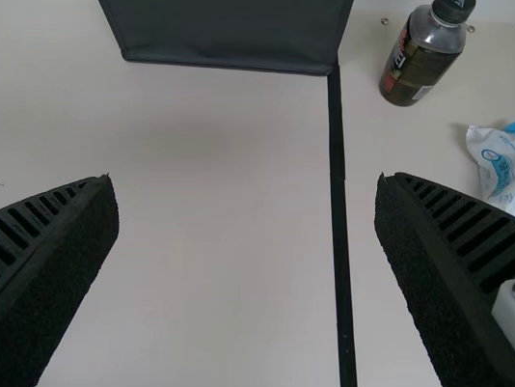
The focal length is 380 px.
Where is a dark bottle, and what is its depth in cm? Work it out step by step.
Location: (432, 38)
Opposite edges: (401, 31), (455, 58)
Span in the image = √((455 − 401)² + (58 − 31)²) = 60 px
Real span ≈ 6.8 cm
Depth = focal length × real span / span in the image = 380 × 6.8 / 60 = 43.1 cm
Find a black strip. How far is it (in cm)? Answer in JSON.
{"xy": [336, 124], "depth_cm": 50.7}
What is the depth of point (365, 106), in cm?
52.3
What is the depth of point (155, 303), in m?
0.398
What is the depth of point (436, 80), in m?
0.465
